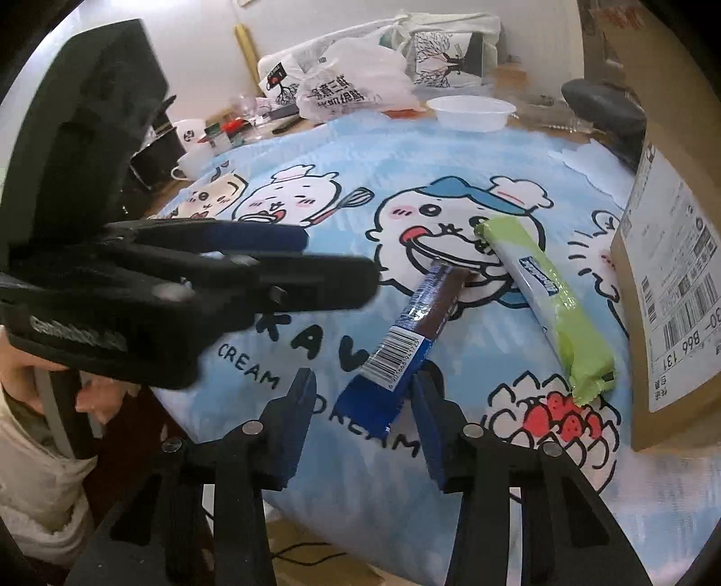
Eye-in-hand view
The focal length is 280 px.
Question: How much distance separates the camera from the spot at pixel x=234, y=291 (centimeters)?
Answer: 6.4

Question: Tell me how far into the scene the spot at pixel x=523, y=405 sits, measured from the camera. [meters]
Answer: 0.110

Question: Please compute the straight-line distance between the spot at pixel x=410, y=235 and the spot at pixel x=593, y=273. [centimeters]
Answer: 14.0

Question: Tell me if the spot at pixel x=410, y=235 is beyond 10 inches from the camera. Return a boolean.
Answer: false

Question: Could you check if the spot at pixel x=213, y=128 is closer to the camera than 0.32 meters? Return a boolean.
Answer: false

